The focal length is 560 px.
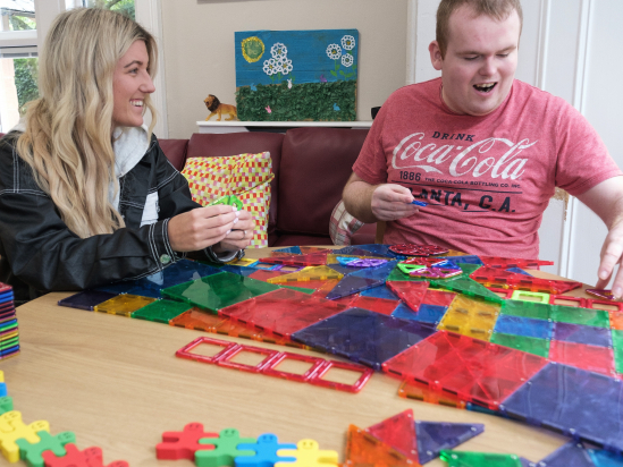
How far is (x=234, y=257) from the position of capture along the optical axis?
1.30m

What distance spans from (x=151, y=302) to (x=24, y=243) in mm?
317

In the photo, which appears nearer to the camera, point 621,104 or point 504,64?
point 504,64

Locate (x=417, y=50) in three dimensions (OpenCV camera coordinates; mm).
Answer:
(458, -799, 2443)

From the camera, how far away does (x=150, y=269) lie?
3.72 feet

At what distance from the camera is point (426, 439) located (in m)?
0.62

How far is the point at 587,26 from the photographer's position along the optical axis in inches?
82.4

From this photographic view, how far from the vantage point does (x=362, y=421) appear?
665 mm

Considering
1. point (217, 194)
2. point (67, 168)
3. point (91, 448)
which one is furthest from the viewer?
point (217, 194)

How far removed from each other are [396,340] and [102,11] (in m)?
1.07

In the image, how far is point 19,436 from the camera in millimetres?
613

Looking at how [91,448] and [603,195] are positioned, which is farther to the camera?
[603,195]

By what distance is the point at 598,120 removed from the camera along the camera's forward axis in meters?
2.15

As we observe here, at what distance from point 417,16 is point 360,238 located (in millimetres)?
996

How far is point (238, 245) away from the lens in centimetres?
127

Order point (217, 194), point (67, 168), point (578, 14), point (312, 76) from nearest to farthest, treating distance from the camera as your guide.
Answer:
point (67, 168)
point (578, 14)
point (217, 194)
point (312, 76)

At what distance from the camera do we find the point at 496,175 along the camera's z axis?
1.50 m

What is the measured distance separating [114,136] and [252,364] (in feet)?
2.90

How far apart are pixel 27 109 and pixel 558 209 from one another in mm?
1948

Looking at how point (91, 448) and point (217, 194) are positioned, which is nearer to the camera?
point (91, 448)

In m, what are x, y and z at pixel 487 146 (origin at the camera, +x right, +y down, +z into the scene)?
(0.47, -0.23, 1.52)

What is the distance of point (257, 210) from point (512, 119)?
1.29 m

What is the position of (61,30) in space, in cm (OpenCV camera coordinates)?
(-60, -49, 132)
